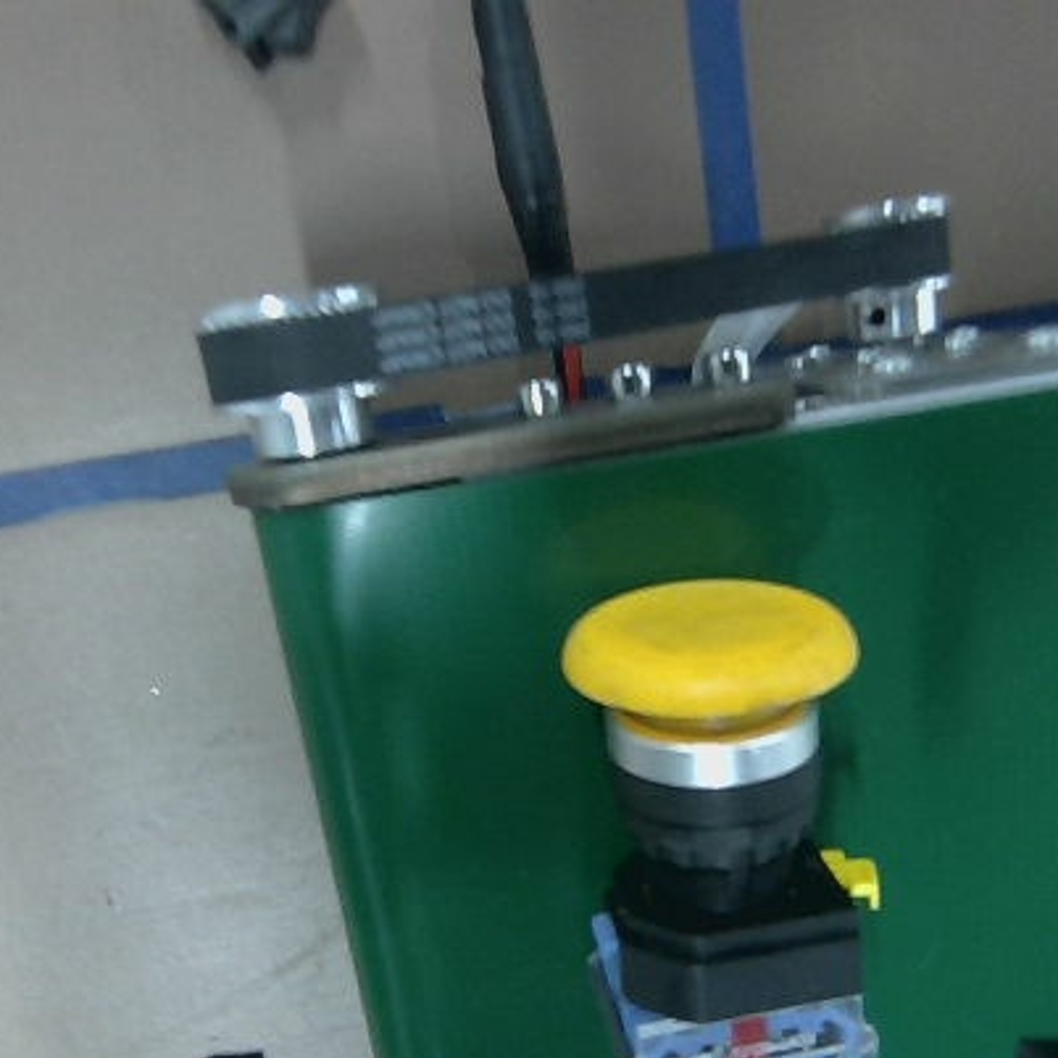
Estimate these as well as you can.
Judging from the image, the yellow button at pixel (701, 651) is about 4 centimetres long.
